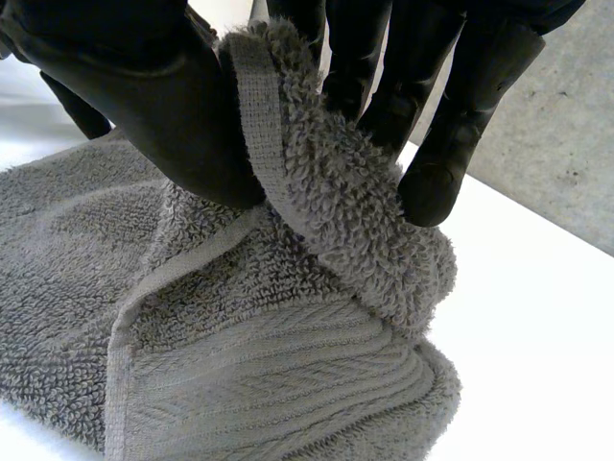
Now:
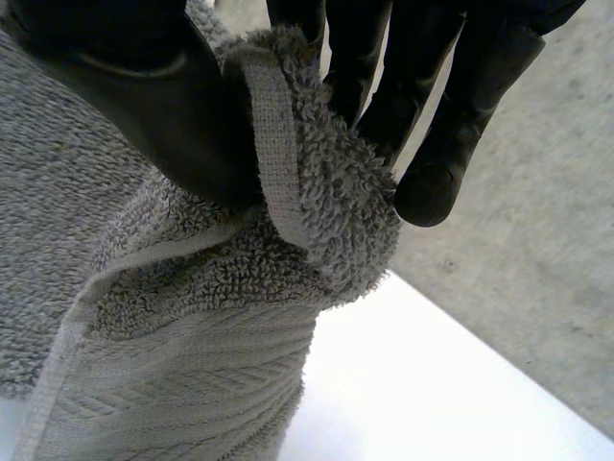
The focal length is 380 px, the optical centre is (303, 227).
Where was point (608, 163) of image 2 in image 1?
out of view
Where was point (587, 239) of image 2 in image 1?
out of view
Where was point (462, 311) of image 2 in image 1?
[592, 229]
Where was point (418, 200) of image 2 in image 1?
on the gripper
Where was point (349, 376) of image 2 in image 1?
[471, 294]
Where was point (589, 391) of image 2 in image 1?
out of view
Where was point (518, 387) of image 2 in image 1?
out of view
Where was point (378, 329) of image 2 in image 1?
[495, 248]
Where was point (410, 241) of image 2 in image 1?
[520, 154]
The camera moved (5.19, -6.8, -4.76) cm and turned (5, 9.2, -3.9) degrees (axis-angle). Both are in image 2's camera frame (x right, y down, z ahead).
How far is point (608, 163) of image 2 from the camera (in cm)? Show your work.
Same point in image 1: out of view, so can't triangulate
Estimated depth ≈ 52.1 cm
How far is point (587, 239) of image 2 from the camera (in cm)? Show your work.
Same point in image 1: out of view, so can't triangulate
Estimated depth ≈ 54.3 cm
